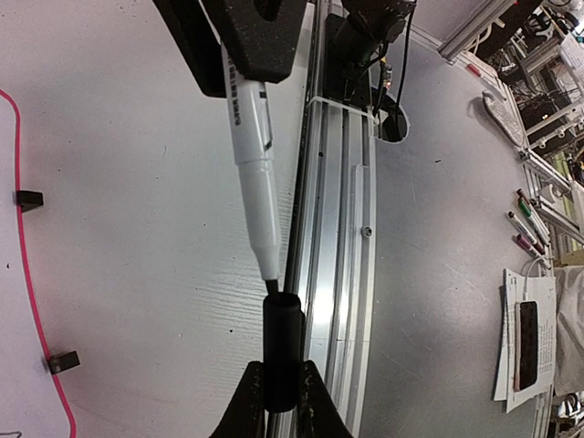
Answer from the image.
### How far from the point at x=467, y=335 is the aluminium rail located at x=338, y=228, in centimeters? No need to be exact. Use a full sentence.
The distance of the aluminium rail located at x=338, y=228 from the point at x=467, y=335 is about 24cm.

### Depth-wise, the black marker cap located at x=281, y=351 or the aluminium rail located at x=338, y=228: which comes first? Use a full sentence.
Looking at the black marker cap located at x=281, y=351 and the aluminium rail located at x=338, y=228, what sits nearer the lens is the black marker cap.

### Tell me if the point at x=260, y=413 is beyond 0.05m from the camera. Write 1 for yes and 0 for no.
1

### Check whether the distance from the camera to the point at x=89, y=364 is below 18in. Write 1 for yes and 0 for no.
1

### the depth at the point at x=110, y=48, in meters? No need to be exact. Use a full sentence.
Seen from the camera, the point at x=110, y=48 lies at a depth of 0.32m.

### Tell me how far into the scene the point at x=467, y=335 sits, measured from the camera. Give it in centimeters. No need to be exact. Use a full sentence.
Relative to the camera, the point at x=467, y=335 sits at a depth of 35cm.

